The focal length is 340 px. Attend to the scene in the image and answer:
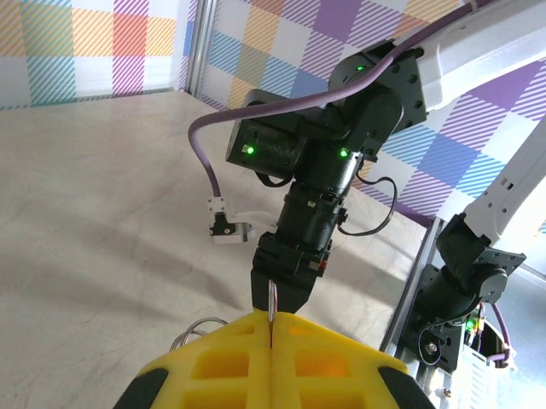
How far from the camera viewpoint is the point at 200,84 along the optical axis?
3.147 feet

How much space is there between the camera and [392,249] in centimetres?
59.1

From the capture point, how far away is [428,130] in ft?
2.300

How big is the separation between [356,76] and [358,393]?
26.7 centimetres

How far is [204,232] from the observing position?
1.575 ft

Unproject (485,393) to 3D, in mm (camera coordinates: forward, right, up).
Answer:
(398, 262, -226)

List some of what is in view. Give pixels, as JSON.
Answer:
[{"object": "keyring", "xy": [271, 305]}]

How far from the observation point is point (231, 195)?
0.576 meters

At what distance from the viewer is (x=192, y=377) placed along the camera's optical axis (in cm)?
6.2

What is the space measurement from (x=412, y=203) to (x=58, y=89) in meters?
0.796

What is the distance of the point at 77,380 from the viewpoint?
0.923 ft

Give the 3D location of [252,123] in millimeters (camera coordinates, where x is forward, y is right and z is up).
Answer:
(279, -13, 68)

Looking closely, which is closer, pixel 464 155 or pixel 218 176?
pixel 218 176

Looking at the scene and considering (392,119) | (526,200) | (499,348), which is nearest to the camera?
(392,119)

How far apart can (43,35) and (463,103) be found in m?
0.799

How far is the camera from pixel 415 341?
42.1 centimetres

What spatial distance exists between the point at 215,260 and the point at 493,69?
0.356 metres

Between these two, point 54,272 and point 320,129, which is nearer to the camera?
point 320,129
